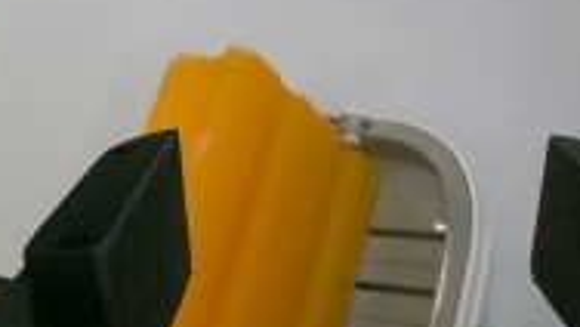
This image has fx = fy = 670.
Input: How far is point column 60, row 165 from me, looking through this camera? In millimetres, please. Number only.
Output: 258
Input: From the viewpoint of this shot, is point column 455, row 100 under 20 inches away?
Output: Yes.
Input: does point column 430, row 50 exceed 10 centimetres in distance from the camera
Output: Yes.
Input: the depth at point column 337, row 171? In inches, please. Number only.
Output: 7.4
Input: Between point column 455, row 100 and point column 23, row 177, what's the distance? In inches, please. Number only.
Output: 6.5
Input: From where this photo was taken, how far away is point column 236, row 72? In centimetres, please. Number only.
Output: 16.3
